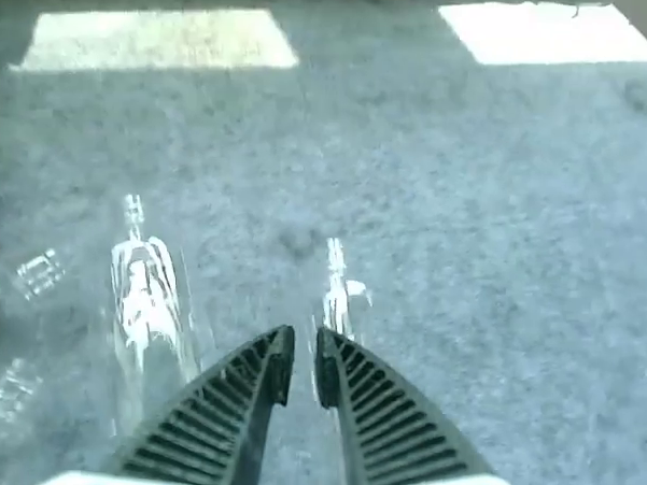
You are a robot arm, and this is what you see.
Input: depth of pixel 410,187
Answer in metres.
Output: about 0.271 metres
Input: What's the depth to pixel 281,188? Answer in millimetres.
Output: about 254 millimetres
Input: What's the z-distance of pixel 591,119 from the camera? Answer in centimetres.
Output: about 33.8 centimetres
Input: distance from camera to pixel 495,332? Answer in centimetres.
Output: about 23.0 centimetres
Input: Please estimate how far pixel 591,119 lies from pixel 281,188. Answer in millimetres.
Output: about 233 millimetres
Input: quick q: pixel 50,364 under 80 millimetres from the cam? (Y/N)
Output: N
